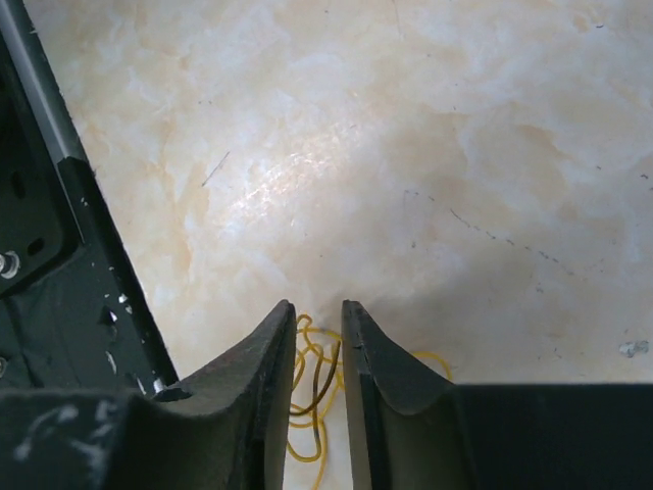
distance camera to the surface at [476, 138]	0.171 metres
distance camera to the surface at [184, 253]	0.204 metres
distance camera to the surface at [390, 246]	0.176 metres
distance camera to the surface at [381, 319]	0.174 metres
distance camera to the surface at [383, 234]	0.178 metres
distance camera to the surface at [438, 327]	0.167 metres
